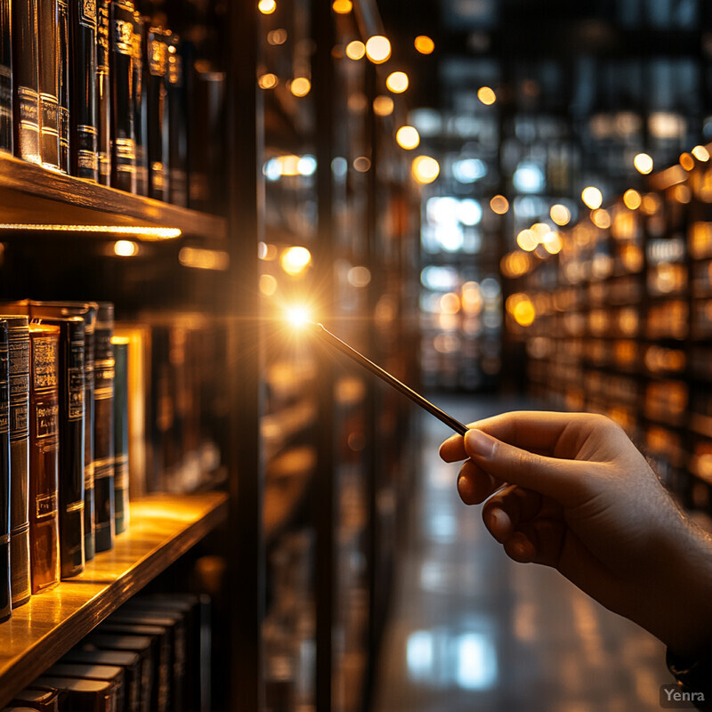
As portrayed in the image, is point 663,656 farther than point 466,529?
No

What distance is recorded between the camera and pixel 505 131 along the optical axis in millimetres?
14914

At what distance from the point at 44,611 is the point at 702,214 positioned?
620 centimetres

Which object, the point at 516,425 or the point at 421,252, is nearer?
the point at 516,425

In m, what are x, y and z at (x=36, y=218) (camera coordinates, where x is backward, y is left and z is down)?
(-0.92, 0.39, -0.17)

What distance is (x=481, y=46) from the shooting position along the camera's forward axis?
37.2 ft

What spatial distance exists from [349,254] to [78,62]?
2123 mm

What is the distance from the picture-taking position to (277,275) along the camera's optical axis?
2.59 m

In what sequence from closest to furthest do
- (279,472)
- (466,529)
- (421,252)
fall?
1. (279,472)
2. (466,529)
3. (421,252)

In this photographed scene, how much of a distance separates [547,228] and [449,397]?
5.50m

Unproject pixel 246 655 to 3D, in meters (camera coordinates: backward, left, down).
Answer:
(-1.30, 0.19, 0.51)

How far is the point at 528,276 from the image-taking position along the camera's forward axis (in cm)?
1543

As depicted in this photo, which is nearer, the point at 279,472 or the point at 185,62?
the point at 185,62

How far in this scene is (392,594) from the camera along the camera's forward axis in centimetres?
431

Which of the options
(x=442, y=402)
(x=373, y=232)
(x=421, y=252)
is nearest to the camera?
(x=373, y=232)

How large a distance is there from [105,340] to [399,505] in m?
4.65

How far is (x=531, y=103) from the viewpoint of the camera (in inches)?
529

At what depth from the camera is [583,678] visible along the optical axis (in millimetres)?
3299

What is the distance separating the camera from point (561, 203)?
1495 cm

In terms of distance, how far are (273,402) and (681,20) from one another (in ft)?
32.2

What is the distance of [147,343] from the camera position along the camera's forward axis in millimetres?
1354

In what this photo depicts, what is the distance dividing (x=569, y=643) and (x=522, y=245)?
9.23 meters

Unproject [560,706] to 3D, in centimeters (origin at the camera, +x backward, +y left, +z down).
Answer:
(-306, -83, 141)
